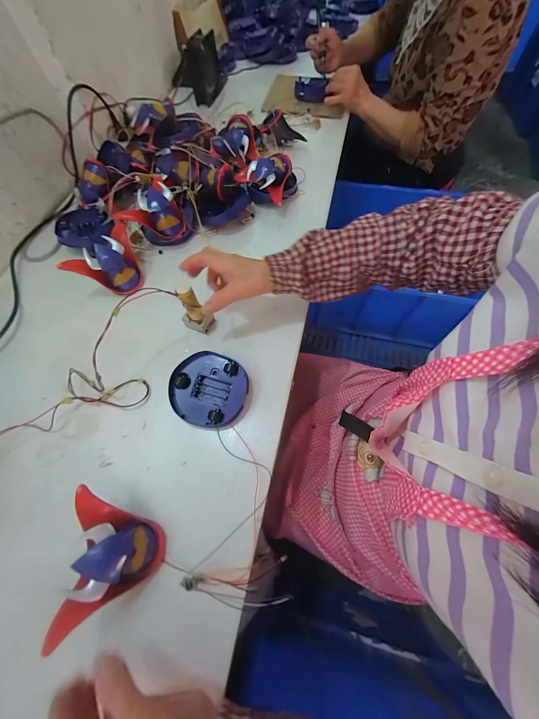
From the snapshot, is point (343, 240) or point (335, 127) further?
point (335, 127)

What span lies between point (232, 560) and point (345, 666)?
1.149 ft

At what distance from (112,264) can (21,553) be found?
412mm

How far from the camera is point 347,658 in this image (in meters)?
0.451

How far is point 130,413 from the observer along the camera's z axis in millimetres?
386

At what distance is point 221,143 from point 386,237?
0.429 meters

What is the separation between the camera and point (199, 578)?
0.924 ft

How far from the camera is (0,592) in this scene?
1.007 ft

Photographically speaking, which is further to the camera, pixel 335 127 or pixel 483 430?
pixel 335 127

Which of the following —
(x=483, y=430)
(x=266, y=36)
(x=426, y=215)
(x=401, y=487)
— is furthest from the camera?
(x=266, y=36)

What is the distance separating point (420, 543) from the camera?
20.4 cm

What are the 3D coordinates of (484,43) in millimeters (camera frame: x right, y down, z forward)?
(444, -652, 537)

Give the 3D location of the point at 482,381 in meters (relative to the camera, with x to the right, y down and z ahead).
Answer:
(0.179, 0.019, 0.219)

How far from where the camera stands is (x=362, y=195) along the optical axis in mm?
796

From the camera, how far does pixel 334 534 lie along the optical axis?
43.3 centimetres

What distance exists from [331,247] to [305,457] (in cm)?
39.4

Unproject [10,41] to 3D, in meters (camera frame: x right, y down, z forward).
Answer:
(-0.442, -0.543, 0.446)

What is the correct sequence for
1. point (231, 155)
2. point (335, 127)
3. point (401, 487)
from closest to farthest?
point (401, 487) → point (231, 155) → point (335, 127)

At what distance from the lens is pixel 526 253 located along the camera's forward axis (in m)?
0.216

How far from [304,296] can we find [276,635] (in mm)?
598

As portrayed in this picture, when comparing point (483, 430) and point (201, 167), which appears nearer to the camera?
point (483, 430)

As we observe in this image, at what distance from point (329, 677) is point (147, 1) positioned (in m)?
1.393

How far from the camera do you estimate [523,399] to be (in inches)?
6.89
